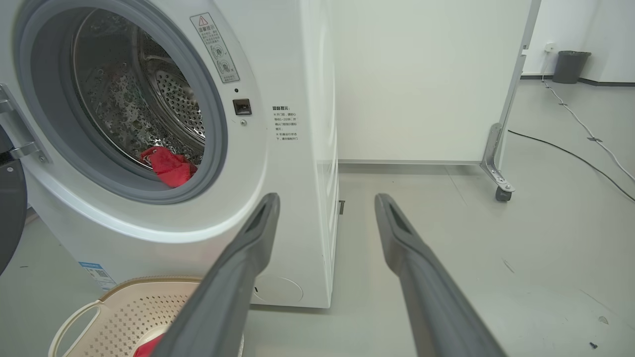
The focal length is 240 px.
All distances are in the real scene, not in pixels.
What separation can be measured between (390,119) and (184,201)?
2.414 feet

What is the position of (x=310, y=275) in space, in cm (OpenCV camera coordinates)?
(-1.0, 16.3, 48.1)

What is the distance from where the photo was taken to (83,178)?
42.6 cm

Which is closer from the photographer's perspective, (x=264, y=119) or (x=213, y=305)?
(x=213, y=305)

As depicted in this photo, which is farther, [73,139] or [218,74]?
[73,139]

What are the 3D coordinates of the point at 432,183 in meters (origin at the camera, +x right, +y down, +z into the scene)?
(0.474, -0.041, 0.981)

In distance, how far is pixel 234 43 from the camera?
0.280 meters

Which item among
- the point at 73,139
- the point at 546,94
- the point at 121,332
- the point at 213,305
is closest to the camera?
the point at 213,305

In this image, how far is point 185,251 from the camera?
0.471 metres

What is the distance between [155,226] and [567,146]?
172.6cm

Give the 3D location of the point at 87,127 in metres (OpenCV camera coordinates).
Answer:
(-0.415, -0.119, 0.437)

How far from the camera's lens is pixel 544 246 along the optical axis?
0.670 meters

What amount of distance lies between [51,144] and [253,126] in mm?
356

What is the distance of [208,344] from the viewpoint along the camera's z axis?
5.5cm

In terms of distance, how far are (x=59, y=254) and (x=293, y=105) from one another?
0.993m

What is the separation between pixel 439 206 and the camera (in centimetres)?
85.9

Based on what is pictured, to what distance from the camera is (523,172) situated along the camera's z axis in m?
0.993

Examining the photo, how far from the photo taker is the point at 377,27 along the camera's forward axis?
0.734 meters

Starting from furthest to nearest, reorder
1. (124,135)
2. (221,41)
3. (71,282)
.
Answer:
(71,282), (124,135), (221,41)

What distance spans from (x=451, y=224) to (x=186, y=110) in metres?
0.882

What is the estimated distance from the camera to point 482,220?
78.2 centimetres

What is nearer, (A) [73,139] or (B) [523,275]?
(A) [73,139]

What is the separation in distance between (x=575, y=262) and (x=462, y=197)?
359 mm
